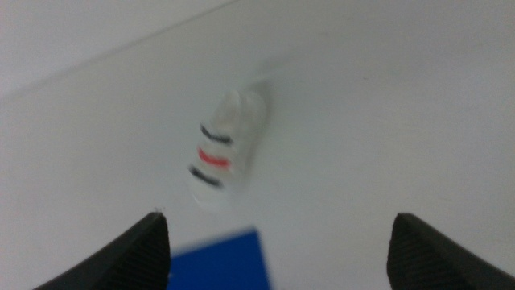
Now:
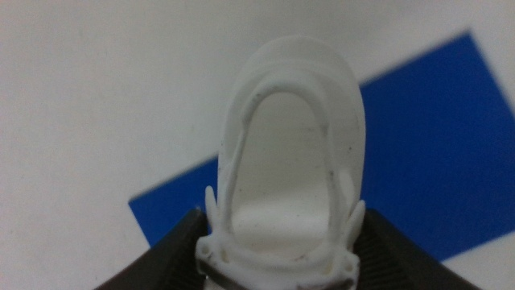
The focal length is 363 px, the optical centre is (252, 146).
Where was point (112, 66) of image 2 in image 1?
[112, 204]
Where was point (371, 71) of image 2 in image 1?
[213, 238]
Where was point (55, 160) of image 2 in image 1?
[76, 241]
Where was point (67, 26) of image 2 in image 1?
[101, 180]
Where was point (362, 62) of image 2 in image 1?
[211, 232]
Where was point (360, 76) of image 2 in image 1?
[208, 239]
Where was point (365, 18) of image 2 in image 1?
[218, 212]
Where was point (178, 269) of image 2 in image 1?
on the gripper
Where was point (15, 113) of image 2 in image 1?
[68, 214]
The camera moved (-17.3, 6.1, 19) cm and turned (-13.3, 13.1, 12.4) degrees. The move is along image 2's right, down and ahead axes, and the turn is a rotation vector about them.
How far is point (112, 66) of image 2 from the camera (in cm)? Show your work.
In image 1: (112, 204)
Lens distortion: small
Without the rotation = (112, 204) rotated by (13.3, -13.1, -12.4) degrees = (19, 163)
Disparity in y = 163 - 66 = 97 px
Pixels from centre = 163 - 146 = 17 px
Depth = (focal length * move down - pixels from centre * move ahead) / disparity = (363 * 6.1 - 17 * 19) / 97 = (2214.3 - 323) / 97 = 1891.3 / 97 = 19.5 cm
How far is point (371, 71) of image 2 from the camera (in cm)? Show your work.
In image 1: (213, 238)
Lens distortion: small
Without the rotation = (213, 238) rotated by (13.3, -13.1, -12.4) degrees = (141, 170)
Disparity in x = 141 - 371 = -230 px
Pixels from centre = 141 - 252 = -111 px
Depth = (focal length * move right - pixels from centre * move ahead) / disparity = (363 * (-17.3) - (-111) * 19) / (-230) = (-6279.9 - (-2109)) / (-230) = -4170.9 / (-230) = 18.1 cm
